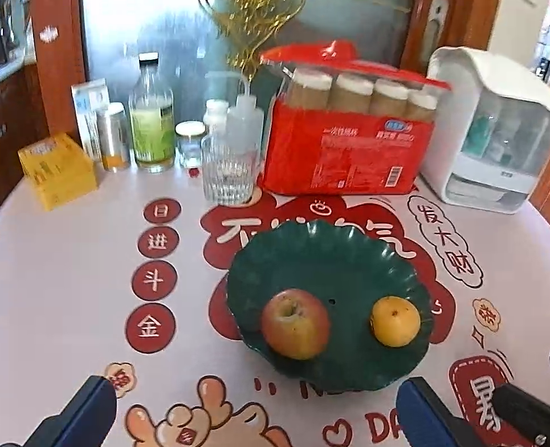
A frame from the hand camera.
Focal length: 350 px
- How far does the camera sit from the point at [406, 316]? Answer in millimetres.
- 329 millimetres
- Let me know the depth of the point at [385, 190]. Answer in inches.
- 23.5 inches
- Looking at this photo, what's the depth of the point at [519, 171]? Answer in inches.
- 21.9 inches
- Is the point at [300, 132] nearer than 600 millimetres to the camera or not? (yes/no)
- yes
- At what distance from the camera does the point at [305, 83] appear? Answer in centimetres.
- 44.7 centimetres
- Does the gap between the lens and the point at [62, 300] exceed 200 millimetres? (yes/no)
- yes
